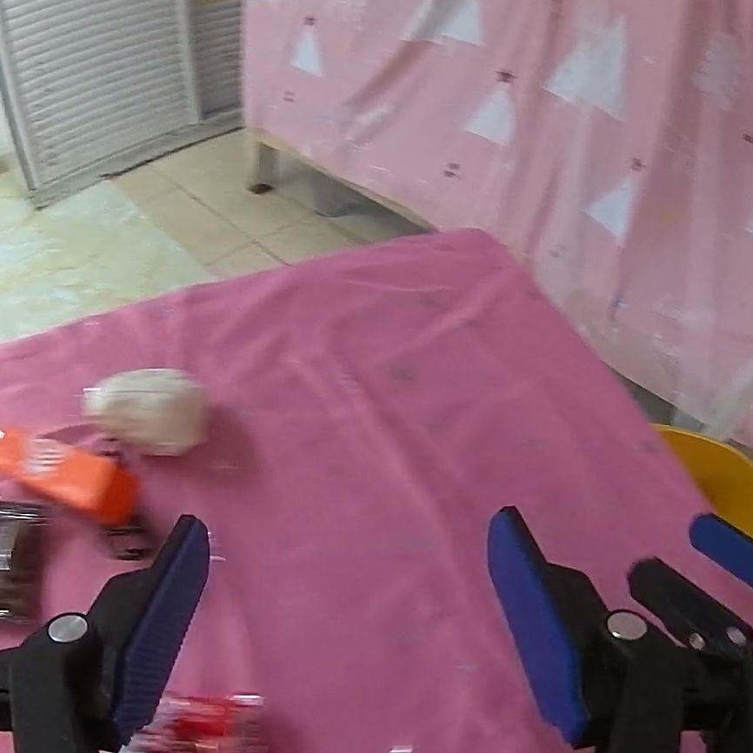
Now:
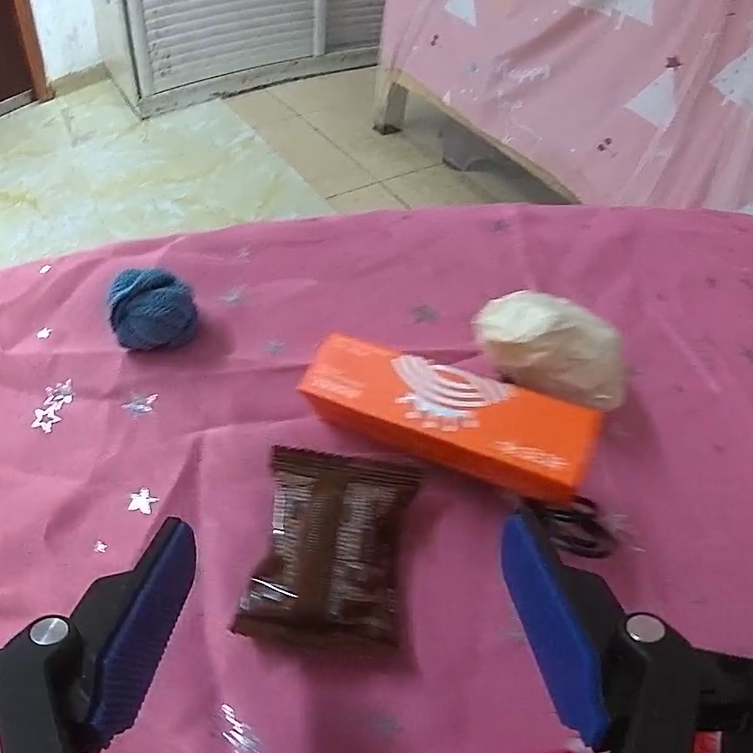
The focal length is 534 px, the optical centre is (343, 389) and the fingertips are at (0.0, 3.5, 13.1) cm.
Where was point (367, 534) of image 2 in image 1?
[13, 555]
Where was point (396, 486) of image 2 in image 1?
[31, 521]
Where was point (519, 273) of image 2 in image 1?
[166, 351]
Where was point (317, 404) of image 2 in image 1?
[3, 472]
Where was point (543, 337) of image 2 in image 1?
[109, 409]
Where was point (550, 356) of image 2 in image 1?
[117, 421]
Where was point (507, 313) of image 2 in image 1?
[94, 394]
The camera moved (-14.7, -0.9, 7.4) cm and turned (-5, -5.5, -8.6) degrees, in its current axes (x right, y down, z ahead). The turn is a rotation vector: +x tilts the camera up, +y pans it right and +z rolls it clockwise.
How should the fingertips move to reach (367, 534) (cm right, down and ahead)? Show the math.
Same point in image 1: (13, 555)
Lens distortion: too large to triangulate
Depth ≈ 15.1 cm
Right of the camera = (x − centre x) × depth ÷ focal length = (367 − 343) × 15.1 ÷ 534 = 0.7 cm
Down from the camera = (y − centre y) × depth ÷ focal length = (534 − 389) × 15.1 ÷ 534 = 4.1 cm
From the fingertips = (right, down, depth) − fingertips = (0.7, 4.1, 15.1) − (0.0, 3.5, 13.1) = (0.7, 0.6, 2.0) cm
Would the fingertips close on that exact spot? no
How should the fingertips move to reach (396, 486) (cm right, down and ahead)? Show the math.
Same point in image 1: (31, 521)
Lens distortion: too large to triangulate
Depth ≈ 16.1 cm
Right of the camera = (x − centre x) × depth ÷ focal length = (396 − 343) × 16.1 ÷ 534 = 1.6 cm
Down from the camera = (y − centre y) × depth ÷ focal length = (486 − 389) × 16.1 ÷ 534 = 2.9 cm
From the fingertips = (right, down, depth) − fingertips = (1.6, 2.9, 16.1) − (0.0, 3.5, 13.1) = (1.6, -0.6, 3.0) cm
Would the fingertips close on that exact spot? no
